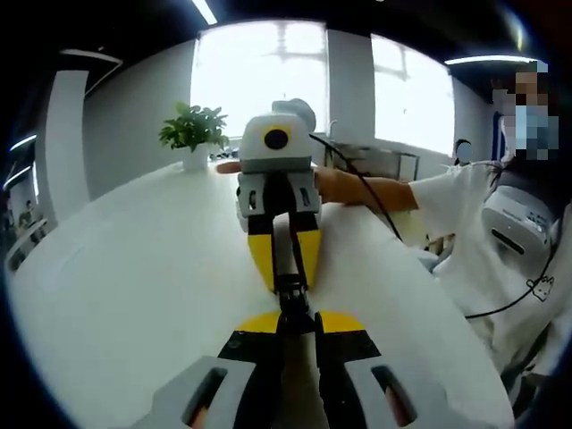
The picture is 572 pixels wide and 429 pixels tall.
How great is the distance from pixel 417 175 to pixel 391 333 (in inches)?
118.86

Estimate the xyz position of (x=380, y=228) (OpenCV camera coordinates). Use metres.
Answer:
(0.132, 0.005, 0.268)

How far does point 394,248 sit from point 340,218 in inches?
4.17

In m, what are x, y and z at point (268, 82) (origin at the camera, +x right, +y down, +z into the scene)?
(-0.308, -1.743, 1.826)

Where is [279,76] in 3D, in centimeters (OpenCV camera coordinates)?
(-17.8, -182.9, 180.0)

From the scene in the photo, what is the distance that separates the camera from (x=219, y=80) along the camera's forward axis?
1.715m

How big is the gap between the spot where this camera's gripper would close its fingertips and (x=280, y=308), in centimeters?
3.1

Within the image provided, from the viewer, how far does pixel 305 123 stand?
177mm

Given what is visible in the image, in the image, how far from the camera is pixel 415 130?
2094mm

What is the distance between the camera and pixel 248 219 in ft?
0.588

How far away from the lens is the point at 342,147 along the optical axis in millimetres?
2111

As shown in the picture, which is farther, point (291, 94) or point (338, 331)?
point (291, 94)

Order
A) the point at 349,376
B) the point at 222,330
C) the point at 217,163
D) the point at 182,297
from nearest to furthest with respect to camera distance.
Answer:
the point at 349,376
the point at 222,330
the point at 182,297
the point at 217,163

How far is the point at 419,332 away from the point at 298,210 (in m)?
0.160

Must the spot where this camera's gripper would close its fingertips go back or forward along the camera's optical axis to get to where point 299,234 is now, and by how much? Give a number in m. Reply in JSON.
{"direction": "forward", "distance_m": 0.047}

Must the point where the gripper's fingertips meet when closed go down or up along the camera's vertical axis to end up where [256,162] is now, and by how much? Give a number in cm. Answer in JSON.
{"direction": "up", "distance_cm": 11.9}

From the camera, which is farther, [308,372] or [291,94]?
[291,94]

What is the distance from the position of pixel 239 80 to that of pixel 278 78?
1.562ft

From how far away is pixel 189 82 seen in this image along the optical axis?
1.575m

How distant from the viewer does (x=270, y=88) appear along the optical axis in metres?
1.864

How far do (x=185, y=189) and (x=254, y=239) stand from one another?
46.7 cm

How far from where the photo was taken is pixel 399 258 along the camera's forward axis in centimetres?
20.0

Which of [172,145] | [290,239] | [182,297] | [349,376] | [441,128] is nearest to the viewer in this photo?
[349,376]

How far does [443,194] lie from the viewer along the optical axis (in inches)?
10.73

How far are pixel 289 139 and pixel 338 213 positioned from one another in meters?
0.172

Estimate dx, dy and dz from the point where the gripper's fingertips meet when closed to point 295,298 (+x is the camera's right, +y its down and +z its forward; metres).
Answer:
(0.004, 0.008, 0.019)

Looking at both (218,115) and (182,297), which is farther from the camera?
(218,115)
